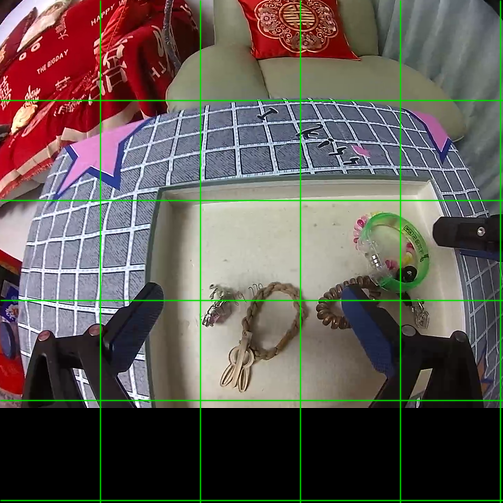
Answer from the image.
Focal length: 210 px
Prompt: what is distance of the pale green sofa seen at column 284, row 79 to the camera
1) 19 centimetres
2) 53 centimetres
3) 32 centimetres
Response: 2)

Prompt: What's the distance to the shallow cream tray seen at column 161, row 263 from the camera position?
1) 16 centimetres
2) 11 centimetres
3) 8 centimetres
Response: 1)

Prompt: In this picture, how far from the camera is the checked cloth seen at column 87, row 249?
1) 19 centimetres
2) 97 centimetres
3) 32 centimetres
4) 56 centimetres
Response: 1)

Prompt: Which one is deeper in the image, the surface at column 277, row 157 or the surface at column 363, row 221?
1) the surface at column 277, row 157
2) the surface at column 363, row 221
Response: 1)

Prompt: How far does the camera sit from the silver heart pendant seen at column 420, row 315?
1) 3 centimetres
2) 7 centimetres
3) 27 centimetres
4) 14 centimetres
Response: 4)

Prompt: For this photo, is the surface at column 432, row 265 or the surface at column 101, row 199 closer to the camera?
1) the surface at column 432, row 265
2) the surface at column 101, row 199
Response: 1)

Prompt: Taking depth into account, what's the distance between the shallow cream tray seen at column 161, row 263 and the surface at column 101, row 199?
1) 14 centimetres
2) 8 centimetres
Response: 1)

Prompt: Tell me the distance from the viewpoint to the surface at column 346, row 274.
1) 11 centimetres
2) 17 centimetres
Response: 2)

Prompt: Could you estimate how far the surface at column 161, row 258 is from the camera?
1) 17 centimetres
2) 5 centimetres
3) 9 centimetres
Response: 1)

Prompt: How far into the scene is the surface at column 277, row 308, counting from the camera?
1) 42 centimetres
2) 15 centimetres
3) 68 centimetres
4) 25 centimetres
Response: 2)

